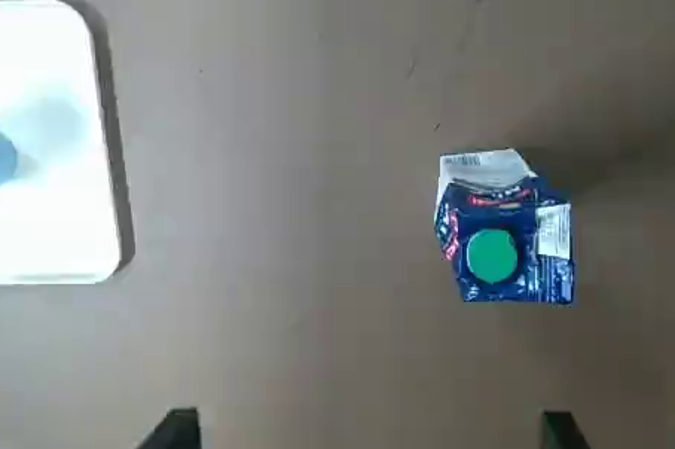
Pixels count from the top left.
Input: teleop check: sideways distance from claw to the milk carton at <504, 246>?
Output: About 7.0 centimeters to the right.
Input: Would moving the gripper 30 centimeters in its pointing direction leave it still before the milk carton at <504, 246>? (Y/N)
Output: N
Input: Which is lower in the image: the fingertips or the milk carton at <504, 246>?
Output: The fingertips are lower in the image.
